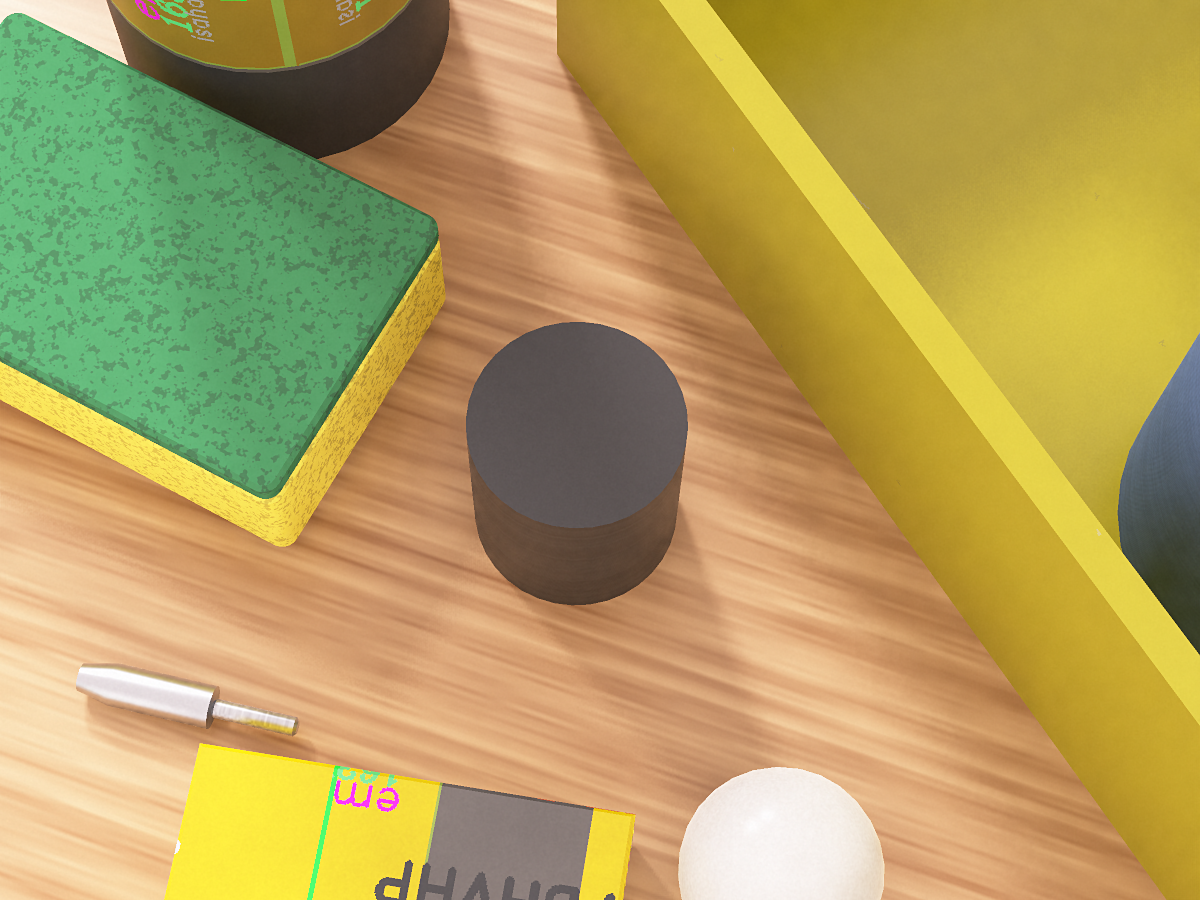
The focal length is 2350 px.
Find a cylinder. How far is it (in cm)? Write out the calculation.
Pixel: (576, 461)
Opposite edges: (469, 463), (683, 463)
Span in the image = 683 - 469 = 214 px
True span: about 4.1 cm
Depth = focal length * true span / span in the image = 2350 * 4.1 / 214 = 45.0 cm
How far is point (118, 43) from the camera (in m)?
0.543
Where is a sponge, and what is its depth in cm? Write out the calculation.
Pixel: (194, 285)
Opposite edges: (82, 442), (242, 122)
Span in the image = sqrt((242 - 82)^2 + (442 - 122)^2) = 358 px
True span: about 7.6 cm
Depth = focal length * true span / span in the image = 2350 * 7.6 / 358 = 49.9 cm
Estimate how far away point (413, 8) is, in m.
0.505
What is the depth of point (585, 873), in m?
0.447
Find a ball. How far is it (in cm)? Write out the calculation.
Pixel: (780, 842)
Opposite edges: (685, 833), (875, 833)
Span in the image = 875 - 685 = 190 px
True span: about 3.6 cm
Depth = focal length * true span / span in the image = 2350 * 3.6 / 190 = 44.5 cm
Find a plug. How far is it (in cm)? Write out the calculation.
Pixel: (173, 698)
Opposite edges: (77, 676), (298, 727)
Span in the image = sqrt((298 - 77)^2 + (727 - 676)^2) = 227 px
True span: about 4.7 cm
Depth = focal length * true span / span in the image = 2350 * 4.7 / 227 = 48.7 cm
